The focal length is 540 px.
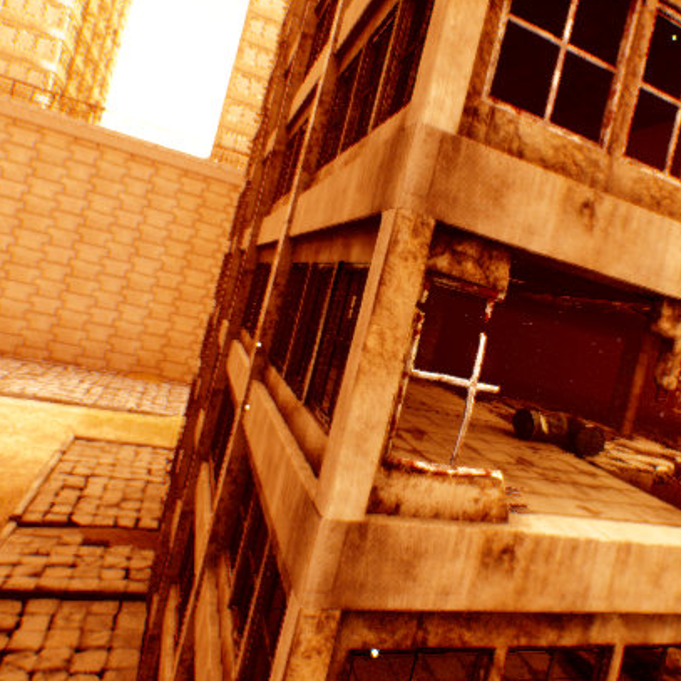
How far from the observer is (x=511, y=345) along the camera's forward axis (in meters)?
21.2

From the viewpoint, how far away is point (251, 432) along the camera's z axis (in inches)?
307

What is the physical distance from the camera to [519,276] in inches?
326

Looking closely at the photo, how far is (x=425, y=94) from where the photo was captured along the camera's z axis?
381cm

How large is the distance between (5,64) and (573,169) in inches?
2345

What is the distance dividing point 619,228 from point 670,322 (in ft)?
3.92

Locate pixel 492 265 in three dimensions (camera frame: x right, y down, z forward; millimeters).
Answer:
(1281, -636, 4280)

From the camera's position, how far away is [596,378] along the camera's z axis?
74.0 ft

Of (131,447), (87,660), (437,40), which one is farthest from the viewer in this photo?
(131,447)

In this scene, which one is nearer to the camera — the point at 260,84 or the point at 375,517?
the point at 375,517

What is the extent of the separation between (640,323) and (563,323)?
710cm

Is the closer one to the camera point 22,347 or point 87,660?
point 87,660

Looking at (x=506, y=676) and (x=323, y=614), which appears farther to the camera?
(x=506, y=676)

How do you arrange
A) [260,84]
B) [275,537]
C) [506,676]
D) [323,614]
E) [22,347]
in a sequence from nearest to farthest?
[323,614], [275,537], [506,676], [22,347], [260,84]

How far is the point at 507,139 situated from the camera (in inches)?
163

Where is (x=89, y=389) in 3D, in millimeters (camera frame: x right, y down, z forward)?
(-17050, 3117, 40429)

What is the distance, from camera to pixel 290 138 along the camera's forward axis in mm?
12850

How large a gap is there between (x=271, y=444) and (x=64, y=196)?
146 feet

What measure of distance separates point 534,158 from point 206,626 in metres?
7.21

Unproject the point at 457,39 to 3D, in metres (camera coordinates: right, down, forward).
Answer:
(0.89, -2.29, 3.80)

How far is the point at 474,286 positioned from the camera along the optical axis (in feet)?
14.2

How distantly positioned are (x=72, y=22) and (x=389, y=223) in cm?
6132

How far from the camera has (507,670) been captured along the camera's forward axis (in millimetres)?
7851
